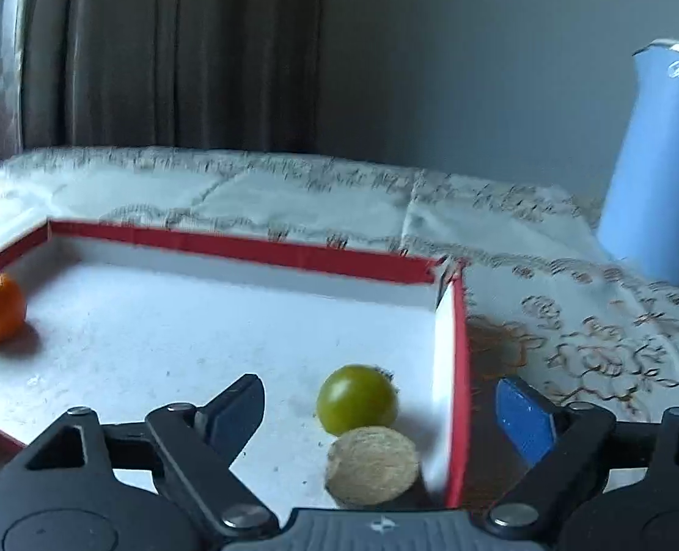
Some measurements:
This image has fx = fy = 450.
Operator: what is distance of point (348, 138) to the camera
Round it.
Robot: The range from the camera to point (348, 138) is 127 centimetres.
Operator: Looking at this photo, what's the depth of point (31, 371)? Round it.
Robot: Looking through the camera, point (31, 371) is about 21 centimetres away.
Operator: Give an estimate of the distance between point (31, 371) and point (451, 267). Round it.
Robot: The vector from point (31, 371) to point (451, 267) has a length of 26 centimetres.
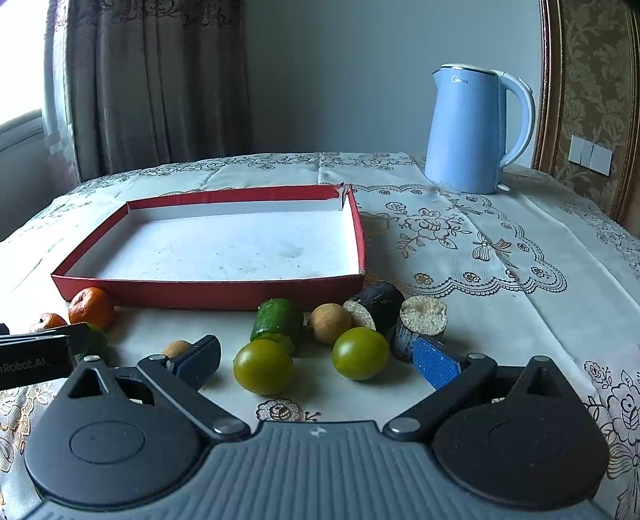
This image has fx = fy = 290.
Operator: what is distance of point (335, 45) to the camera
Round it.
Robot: The range from the camera to point (335, 45) is 97 centimetres.
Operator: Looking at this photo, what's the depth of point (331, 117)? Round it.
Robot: Looking through the camera, point (331, 117) is about 114 centimetres away.
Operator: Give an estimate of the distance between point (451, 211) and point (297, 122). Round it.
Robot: The vector from point (451, 211) to point (297, 122) has a length of 102 centimetres.
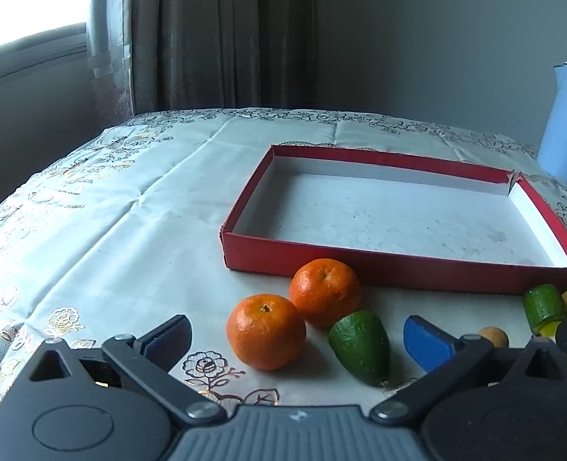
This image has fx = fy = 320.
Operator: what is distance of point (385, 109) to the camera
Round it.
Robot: The range from the camera to point (385, 109) is 120 centimetres.
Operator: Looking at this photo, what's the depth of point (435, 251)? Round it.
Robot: Looking through the camera, point (435, 251) is about 26 centimetres away.
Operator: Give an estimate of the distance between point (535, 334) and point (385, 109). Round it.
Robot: The vector from point (535, 334) to point (385, 109) has a length of 120 centimetres.
